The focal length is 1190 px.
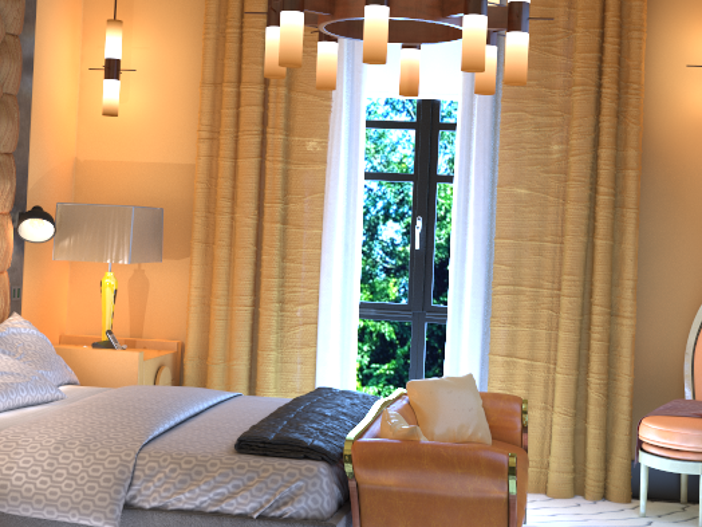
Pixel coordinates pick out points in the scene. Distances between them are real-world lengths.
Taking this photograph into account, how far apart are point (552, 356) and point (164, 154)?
96.7 inches

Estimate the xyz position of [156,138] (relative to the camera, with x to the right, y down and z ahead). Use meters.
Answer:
(-1.11, -0.71, 6.80)

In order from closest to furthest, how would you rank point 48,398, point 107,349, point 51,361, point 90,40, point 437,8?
point 437,8
point 48,398
point 51,361
point 107,349
point 90,40

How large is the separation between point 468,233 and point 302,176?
960 millimetres

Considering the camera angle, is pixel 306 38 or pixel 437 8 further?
pixel 306 38

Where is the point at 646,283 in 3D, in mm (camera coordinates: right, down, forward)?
(1586, 108, 6335)

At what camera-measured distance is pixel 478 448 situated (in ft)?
13.8

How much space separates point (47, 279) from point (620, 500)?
3.31 m

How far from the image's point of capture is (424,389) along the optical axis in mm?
5467

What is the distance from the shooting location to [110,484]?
424cm

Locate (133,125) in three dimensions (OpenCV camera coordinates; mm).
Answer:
(-1245, -791, 6822)

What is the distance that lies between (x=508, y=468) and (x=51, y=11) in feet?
12.4

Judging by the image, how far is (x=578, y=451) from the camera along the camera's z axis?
20.6 ft

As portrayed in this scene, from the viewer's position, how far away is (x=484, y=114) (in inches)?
249

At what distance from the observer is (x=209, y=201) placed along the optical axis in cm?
659

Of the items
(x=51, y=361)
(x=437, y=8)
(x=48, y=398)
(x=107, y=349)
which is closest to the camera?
(x=437, y=8)

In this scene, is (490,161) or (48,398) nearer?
(48,398)

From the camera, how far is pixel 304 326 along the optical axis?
6517mm

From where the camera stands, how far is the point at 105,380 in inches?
242

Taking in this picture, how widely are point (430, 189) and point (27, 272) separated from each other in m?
2.26

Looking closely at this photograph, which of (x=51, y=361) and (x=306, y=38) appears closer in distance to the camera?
(x=51, y=361)

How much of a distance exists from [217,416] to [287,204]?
1.82m

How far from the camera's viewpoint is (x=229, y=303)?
6.54 meters
